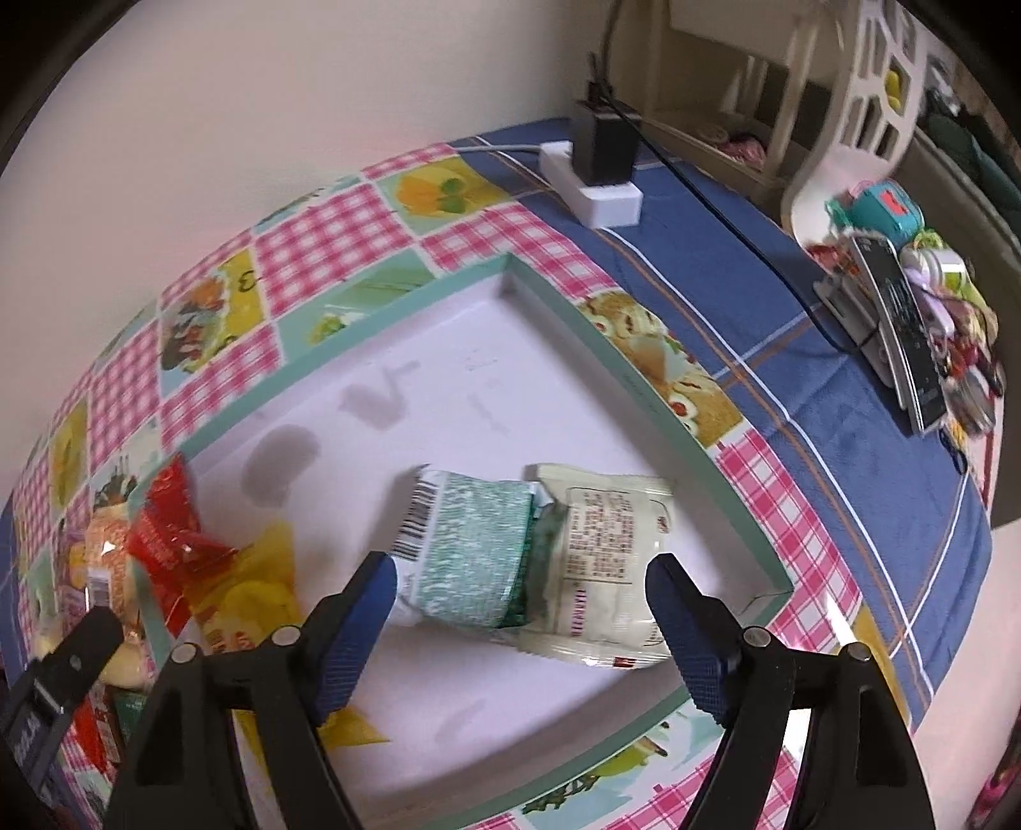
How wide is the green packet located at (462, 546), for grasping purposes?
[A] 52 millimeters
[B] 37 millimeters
[A] 52 millimeters
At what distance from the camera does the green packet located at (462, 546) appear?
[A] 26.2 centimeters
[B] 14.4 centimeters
[B] 14.4 centimeters
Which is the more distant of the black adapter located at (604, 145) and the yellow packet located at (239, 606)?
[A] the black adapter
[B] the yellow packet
[A] the black adapter
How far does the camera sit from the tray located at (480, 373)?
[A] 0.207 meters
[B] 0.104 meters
[A] 0.207 meters
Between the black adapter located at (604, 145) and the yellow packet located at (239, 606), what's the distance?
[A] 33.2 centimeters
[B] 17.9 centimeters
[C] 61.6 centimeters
[A] 33.2 centimeters
